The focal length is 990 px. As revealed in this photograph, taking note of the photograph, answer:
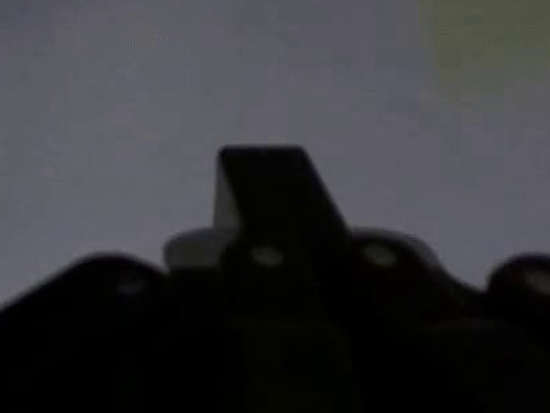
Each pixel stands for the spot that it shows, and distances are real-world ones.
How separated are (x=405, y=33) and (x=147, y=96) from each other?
78 millimetres

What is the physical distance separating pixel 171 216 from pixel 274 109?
0.042 meters

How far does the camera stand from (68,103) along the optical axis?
31.3 cm

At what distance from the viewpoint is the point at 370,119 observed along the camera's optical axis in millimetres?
276

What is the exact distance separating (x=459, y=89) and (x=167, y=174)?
0.083 metres

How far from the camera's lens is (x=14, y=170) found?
309mm

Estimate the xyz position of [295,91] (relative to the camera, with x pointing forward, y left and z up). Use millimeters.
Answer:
(287, -6, 33)

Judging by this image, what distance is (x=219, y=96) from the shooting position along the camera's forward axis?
295 millimetres

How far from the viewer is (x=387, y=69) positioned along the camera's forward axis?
28.1 cm

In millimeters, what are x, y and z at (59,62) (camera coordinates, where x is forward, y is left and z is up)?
(321, 71, 47)

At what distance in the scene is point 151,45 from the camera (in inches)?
12.26

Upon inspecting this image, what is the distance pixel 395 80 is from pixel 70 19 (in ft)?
0.379

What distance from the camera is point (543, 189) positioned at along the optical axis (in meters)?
0.252

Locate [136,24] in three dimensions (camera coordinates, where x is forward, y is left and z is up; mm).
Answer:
(318, 45, 59)

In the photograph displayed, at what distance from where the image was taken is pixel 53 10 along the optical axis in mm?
333

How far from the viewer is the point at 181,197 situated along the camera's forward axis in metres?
0.285
